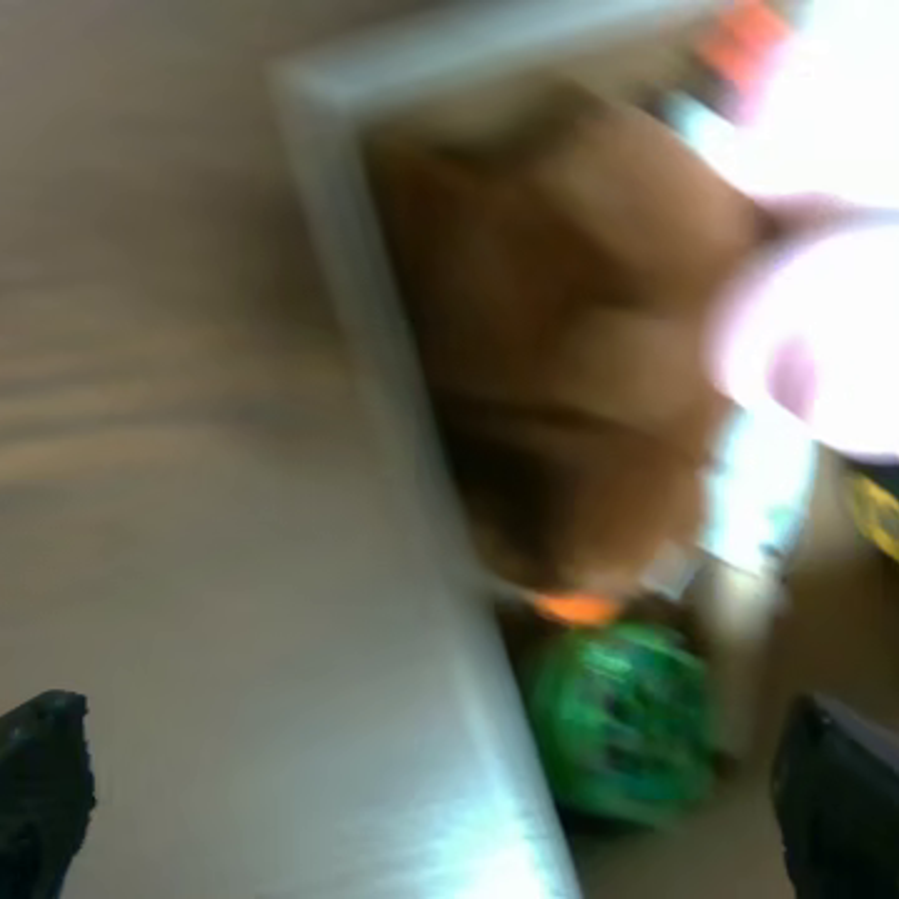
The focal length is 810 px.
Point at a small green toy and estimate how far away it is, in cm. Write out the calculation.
Position in the image: (618, 685)
Edges: (609, 626), (631, 822)
Size in pixels = √((631 − 609)² + (822 − 626)²) = 197 px
True size ≈ 5.0 cm
Depth = focal length × true size / size in pixels = 810 × 5.0 / 197 = 20.6 cm
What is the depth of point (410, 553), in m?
0.253
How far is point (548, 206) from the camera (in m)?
0.169
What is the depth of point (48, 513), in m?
0.258
